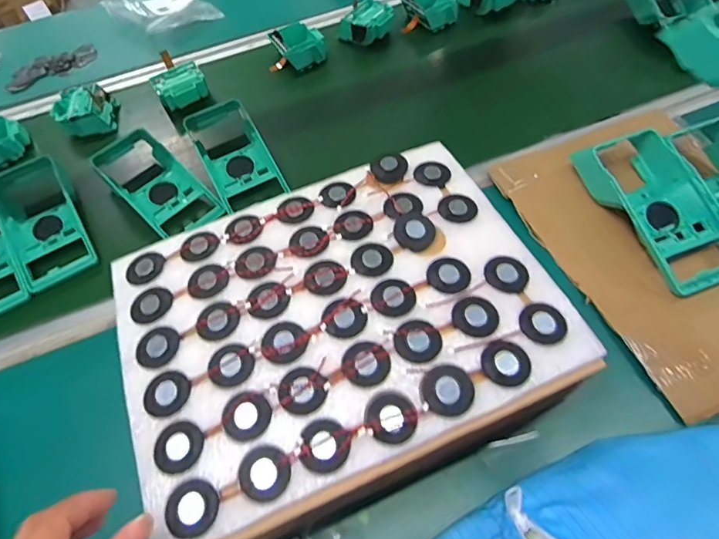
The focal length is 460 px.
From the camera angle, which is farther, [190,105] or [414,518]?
[190,105]

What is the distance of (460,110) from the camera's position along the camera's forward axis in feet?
2.549

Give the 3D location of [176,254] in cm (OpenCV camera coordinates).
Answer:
(-16.2, -1.4, 40.3)

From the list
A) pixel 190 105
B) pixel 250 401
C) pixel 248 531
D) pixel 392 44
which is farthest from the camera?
pixel 392 44

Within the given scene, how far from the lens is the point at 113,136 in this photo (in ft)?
2.277

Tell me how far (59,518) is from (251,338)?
0.496ft

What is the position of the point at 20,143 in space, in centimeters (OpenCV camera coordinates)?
(-51.3, -19.1, 67.4)

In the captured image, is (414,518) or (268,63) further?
(268,63)

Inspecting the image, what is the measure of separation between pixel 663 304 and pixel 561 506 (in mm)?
296

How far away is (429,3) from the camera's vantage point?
2.520 feet

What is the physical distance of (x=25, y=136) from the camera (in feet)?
2.251

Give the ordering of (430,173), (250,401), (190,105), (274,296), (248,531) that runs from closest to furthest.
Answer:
(248,531), (250,401), (274,296), (430,173), (190,105)

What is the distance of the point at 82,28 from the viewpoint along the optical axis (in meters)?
0.867

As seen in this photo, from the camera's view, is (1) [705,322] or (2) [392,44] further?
(2) [392,44]

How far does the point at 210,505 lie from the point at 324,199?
0.253 meters

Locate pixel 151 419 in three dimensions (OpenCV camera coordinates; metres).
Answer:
(-0.146, 0.103, 0.325)

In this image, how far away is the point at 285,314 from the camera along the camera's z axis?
36.1 centimetres

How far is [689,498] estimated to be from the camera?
0.791ft

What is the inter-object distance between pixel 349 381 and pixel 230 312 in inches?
4.34

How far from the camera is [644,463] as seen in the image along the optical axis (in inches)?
10.49

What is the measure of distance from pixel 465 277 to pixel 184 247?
24.3 centimetres

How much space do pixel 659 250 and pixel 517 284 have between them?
0.219m

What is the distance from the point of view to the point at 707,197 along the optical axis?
0.488m
